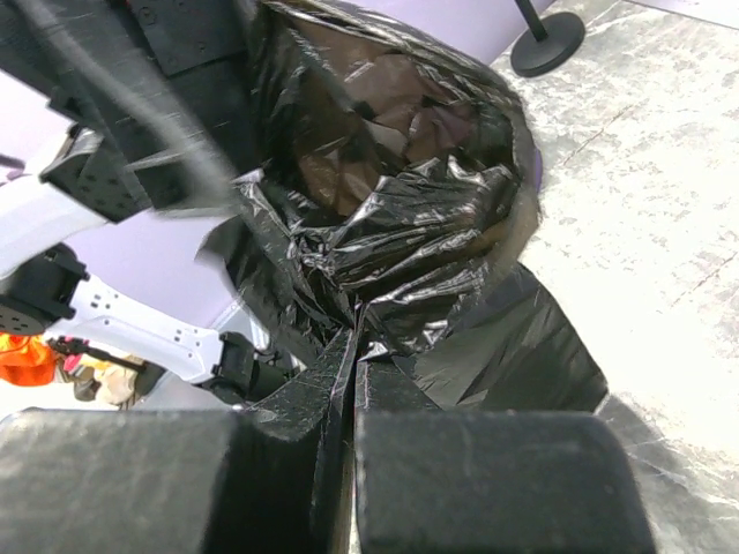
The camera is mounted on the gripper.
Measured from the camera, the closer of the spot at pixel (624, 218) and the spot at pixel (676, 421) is the spot at pixel (676, 421).
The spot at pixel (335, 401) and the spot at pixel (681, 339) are 0.42 metres apart.
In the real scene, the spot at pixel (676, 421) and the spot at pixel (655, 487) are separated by 0.06 metres, point to point.
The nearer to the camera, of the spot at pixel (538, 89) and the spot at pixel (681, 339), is the spot at pixel (681, 339).
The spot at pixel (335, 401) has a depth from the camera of 0.08 metres.
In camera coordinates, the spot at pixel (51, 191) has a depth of 0.32 metres.
